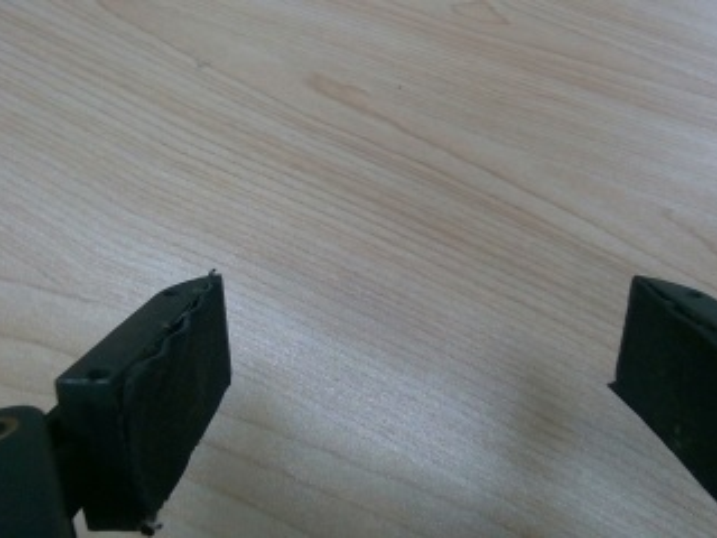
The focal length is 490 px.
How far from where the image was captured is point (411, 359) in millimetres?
122

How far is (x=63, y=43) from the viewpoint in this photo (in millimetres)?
165

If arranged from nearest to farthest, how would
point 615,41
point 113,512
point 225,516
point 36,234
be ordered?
point 113,512 → point 225,516 → point 36,234 → point 615,41

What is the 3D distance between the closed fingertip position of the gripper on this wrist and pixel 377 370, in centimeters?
2.3

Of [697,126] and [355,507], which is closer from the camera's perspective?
[355,507]

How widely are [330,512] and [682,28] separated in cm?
20.1

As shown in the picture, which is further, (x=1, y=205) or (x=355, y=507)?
(x=1, y=205)

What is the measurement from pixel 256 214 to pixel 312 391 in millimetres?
52

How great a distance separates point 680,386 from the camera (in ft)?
0.24

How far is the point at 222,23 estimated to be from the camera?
0.17m

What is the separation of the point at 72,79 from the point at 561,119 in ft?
0.52

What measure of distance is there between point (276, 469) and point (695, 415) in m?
0.08

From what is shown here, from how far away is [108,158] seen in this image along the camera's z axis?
146 mm

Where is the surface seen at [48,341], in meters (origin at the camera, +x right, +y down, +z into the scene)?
(-0.076, 0.018, 0.123)

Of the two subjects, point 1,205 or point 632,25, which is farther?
point 632,25

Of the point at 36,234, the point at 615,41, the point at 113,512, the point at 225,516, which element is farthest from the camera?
the point at 615,41

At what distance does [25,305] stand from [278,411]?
7.0cm

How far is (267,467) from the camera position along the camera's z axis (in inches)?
4.37

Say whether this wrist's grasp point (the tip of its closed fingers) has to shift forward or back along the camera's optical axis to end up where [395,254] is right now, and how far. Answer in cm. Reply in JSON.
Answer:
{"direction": "forward", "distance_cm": 2.2}

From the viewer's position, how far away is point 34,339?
0.12 m

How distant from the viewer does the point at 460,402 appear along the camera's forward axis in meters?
0.12

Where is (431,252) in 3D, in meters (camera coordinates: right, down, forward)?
(0.020, -0.005, 0.134)

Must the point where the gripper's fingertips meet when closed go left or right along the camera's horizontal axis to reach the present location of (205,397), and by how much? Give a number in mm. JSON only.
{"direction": "left", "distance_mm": 40}

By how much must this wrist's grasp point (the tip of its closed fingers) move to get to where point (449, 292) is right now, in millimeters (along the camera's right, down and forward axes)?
(10, 0, 17)

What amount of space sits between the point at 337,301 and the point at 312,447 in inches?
1.43

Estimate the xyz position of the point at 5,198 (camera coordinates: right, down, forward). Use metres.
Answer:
(-0.098, -0.020, 0.140)

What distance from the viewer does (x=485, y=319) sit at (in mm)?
126
